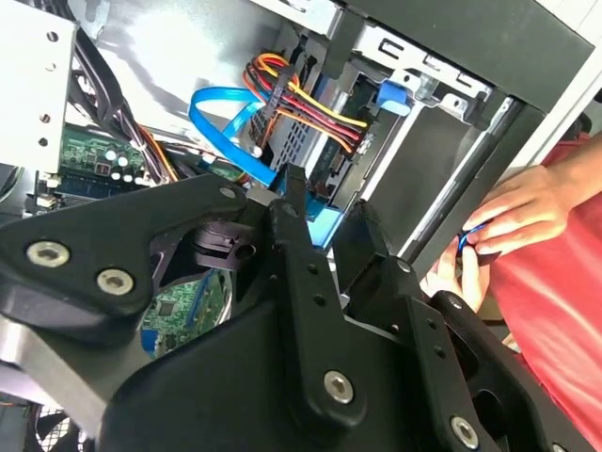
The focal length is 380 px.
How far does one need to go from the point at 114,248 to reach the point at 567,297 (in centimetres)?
69.3

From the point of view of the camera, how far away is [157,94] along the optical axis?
30.0 centimetres

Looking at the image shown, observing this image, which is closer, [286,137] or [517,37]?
[517,37]

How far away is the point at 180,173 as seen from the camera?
275 mm

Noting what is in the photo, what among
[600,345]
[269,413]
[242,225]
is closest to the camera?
[269,413]

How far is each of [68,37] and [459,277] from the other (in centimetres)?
48.5

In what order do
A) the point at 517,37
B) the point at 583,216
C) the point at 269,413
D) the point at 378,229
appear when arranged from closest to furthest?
the point at 269,413 → the point at 378,229 → the point at 517,37 → the point at 583,216

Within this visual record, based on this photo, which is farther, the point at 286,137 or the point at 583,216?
the point at 583,216

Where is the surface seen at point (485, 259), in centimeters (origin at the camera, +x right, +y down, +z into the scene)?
(23.9, 4.5, 47.6)

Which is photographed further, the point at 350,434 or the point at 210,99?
the point at 210,99

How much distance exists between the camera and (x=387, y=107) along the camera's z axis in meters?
0.183

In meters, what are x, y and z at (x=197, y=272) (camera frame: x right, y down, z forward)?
(-0.029, 0.013, 0.104)

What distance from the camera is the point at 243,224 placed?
104mm

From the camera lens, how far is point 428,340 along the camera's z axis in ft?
0.279

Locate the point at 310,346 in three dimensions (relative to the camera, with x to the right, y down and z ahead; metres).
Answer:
(0.002, 0.022, 0.068)

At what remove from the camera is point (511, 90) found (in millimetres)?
183

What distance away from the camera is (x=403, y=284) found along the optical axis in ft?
0.371

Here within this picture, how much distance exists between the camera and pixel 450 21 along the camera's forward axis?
15.4cm

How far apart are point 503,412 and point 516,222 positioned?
16.27 inches

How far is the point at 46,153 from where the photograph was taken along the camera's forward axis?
14.8 centimetres

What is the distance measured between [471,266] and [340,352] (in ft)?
1.480

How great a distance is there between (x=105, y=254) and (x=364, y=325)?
0.194ft

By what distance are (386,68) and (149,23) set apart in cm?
19.0
